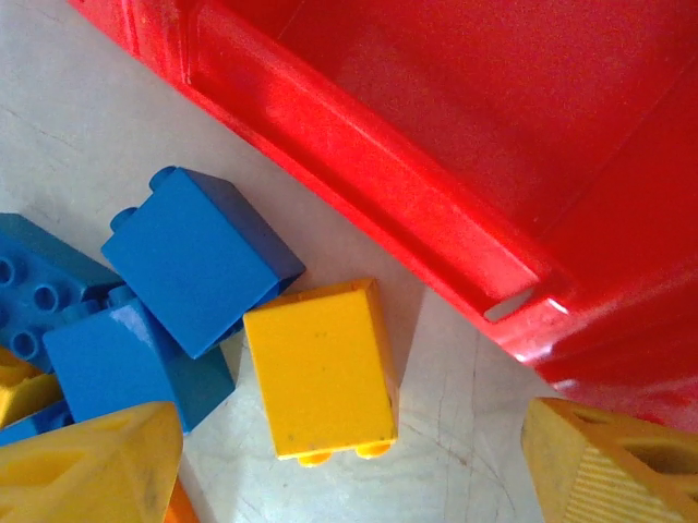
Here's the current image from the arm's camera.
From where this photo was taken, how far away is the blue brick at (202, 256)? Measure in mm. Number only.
107

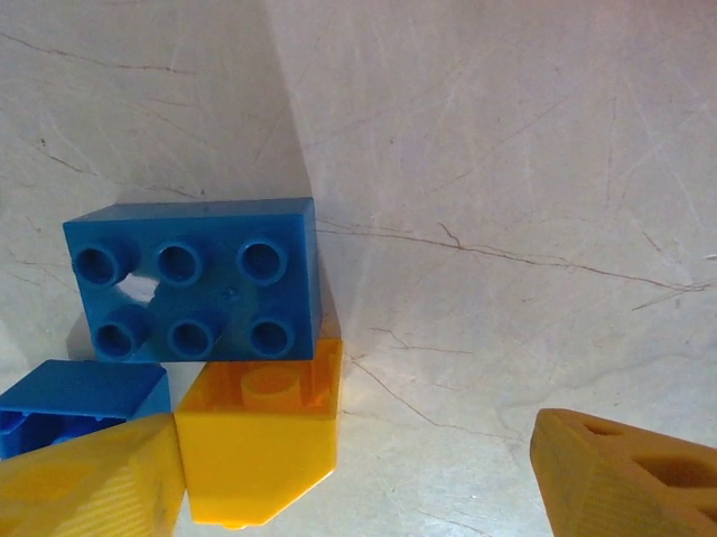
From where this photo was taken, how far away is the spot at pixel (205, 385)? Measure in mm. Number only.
92

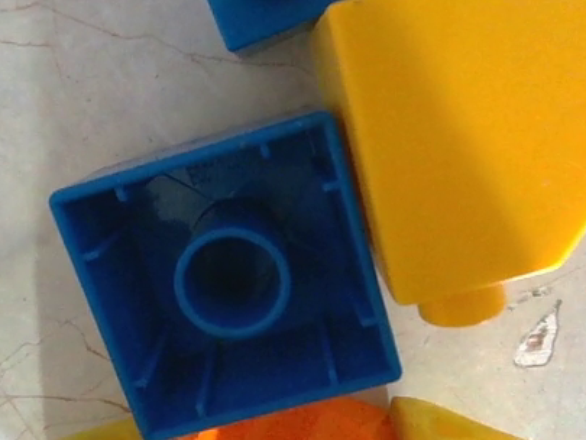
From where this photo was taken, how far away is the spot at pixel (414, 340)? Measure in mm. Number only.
90

